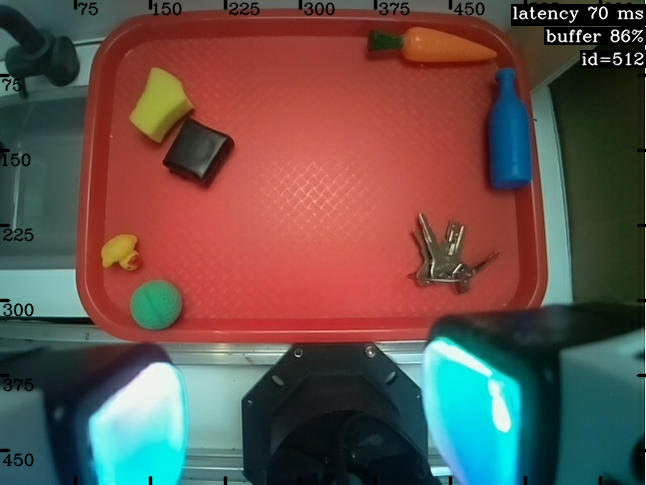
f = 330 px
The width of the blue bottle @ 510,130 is 3 cm.
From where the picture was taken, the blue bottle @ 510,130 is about 28 cm away.
